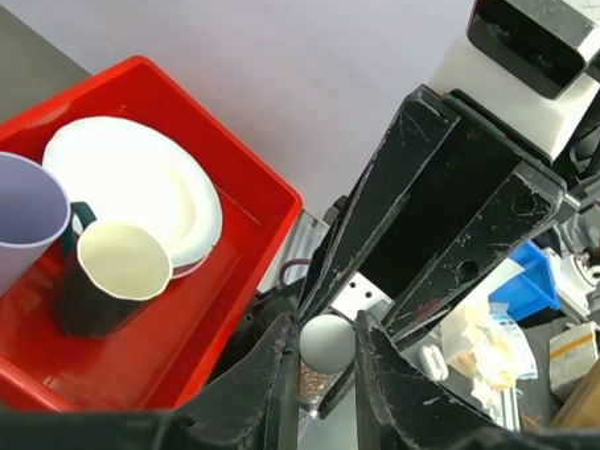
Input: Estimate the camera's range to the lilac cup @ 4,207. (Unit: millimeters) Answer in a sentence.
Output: From where the picture was taken, the lilac cup @ 4,207 is about 434 mm away.
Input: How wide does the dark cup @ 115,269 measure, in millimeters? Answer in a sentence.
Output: Width-wise, the dark cup @ 115,269 comes in at 86 mm.
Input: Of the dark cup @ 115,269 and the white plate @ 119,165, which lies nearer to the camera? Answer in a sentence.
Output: The nearer to the camera, of the dark cup @ 115,269 and the white plate @ 119,165, is the dark cup.
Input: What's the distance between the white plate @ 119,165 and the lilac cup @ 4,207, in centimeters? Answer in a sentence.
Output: The real-world distance between the white plate @ 119,165 and the lilac cup @ 4,207 is approximately 19.0 cm.
